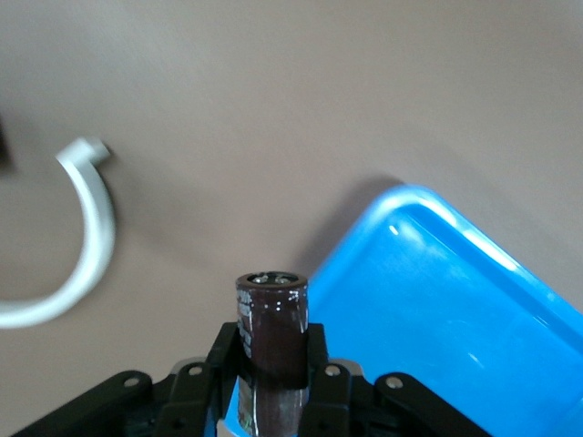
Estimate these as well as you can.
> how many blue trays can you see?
there's one blue tray.
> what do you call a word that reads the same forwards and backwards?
it's called a palindrome.
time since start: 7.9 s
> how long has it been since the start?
it's been 7.9 seconds since the start.
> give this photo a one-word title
gripping
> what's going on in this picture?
a black gripper is holding a dark brown cylinder near a blue plastic tray, with a curved white piece off to the left on a plain greyish-beige surface.
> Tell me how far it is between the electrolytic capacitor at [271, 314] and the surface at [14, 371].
About 30.4 cm apart.
